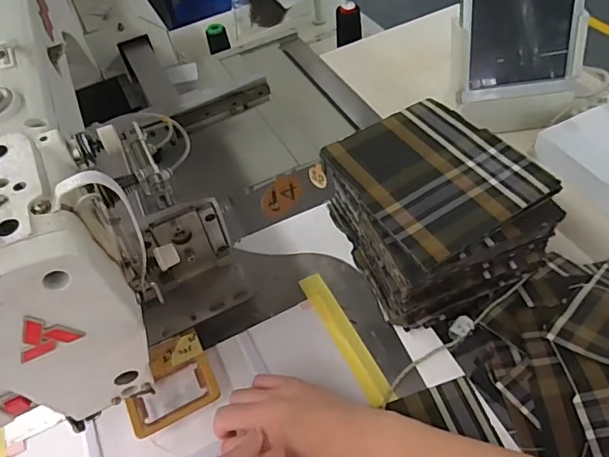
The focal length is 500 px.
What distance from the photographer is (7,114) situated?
0.358 metres

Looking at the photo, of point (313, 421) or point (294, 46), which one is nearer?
point (313, 421)

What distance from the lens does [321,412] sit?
38.7cm

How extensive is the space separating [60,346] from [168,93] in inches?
18.55

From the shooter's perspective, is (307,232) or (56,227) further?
(307,232)

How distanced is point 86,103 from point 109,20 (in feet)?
0.781

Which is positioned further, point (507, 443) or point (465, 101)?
point (465, 101)

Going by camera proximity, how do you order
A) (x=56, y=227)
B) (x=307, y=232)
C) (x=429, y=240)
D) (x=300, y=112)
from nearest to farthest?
(x=56, y=227) < (x=429, y=240) < (x=307, y=232) < (x=300, y=112)

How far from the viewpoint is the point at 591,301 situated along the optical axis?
490 millimetres

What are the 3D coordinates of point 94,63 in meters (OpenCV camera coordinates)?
(-0.329, -0.258, 0.788)

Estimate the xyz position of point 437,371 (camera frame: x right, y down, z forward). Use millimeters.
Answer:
(124, 133, 470)

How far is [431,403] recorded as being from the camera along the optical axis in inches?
17.80

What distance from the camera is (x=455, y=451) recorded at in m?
0.372

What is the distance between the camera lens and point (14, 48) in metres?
0.413

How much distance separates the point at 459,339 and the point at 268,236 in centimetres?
23.5

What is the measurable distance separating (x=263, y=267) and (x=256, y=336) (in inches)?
3.40

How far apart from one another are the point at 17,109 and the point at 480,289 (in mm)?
427

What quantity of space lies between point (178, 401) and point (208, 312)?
0.285ft

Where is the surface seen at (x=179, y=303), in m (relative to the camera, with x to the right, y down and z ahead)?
(-0.127, 0.076, 0.511)

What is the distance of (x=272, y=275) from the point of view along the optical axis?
559 mm

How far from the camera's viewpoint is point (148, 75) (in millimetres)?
729

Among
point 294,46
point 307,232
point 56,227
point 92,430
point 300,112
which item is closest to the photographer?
point 56,227

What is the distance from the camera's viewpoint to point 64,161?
0.339 meters
